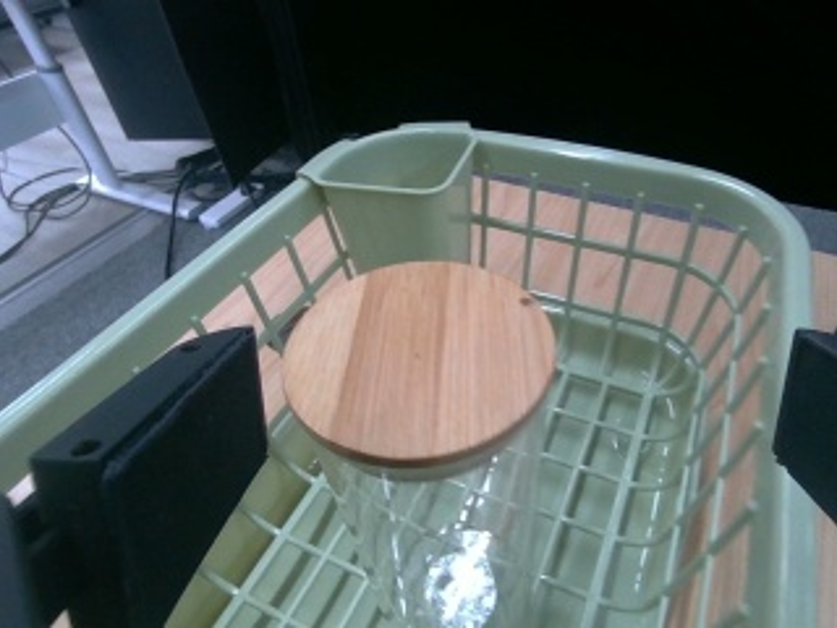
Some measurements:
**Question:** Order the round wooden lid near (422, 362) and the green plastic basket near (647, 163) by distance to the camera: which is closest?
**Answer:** The round wooden lid.

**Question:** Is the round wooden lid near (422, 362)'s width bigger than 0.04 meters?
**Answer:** Yes

